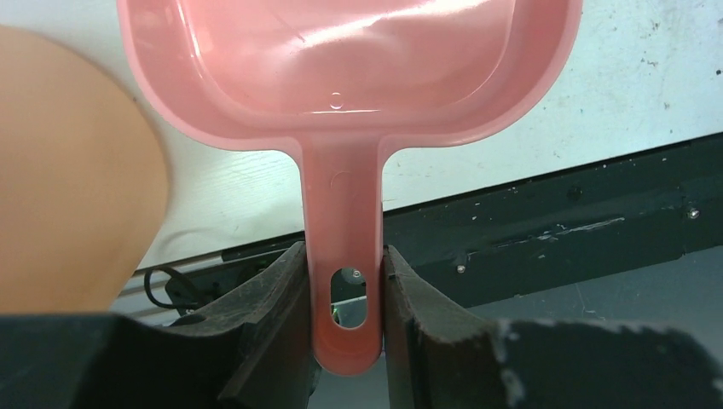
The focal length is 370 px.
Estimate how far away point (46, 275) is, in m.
0.168
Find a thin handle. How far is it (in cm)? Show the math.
Pixel: (342, 162)
Edges: (308, 256), (381, 256)
Span in pixels = 381 − 308 = 73 px
True span ≈ 2.3 cm
Distance = focal length × true span ÷ span in pixels = 370 × 2.3 ÷ 73 = 11.7 cm
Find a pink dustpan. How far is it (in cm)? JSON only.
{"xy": [335, 81], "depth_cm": 14.0}
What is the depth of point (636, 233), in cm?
37.7
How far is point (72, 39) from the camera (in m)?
0.268
